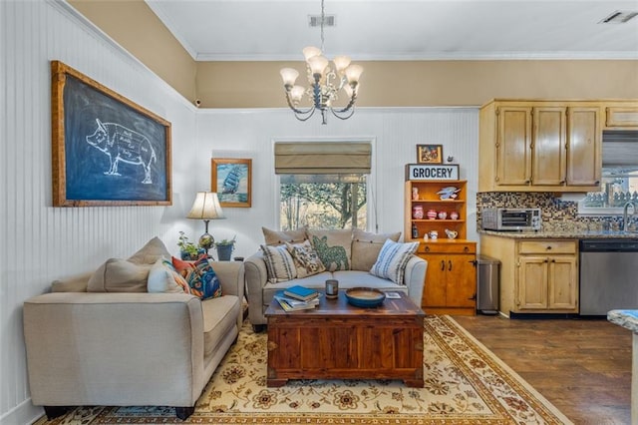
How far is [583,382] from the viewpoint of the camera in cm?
227

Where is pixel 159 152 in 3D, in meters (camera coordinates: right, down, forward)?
(-1.61, -0.61, 3.22)

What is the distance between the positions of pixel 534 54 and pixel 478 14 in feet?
4.66

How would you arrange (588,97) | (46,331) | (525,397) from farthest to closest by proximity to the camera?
(588,97), (525,397), (46,331)

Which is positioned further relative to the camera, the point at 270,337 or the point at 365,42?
the point at 365,42

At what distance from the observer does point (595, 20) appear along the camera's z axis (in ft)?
11.1

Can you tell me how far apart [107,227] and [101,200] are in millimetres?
246

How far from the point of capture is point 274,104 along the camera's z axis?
13.8 ft

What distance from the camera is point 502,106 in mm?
3750

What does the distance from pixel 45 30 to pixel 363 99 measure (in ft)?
10.5

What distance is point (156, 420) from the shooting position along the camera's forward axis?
6.08 ft

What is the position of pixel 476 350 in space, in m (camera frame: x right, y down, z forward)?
(1.36, 1.19, 2.75)

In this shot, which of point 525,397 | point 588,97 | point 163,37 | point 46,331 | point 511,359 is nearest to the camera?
point 46,331

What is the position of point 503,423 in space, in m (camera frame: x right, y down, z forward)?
(1.08, 1.23, 1.85)

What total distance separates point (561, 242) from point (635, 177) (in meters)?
1.73

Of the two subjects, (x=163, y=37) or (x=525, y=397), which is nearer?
(x=525, y=397)

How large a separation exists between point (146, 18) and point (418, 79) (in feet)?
10.4

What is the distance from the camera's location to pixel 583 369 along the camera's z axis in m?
2.44

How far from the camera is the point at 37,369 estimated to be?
1773 millimetres

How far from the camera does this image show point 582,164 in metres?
3.76

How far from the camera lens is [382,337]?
2.20 m

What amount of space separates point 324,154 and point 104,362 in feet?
10.4

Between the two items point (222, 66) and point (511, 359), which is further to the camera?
point (222, 66)
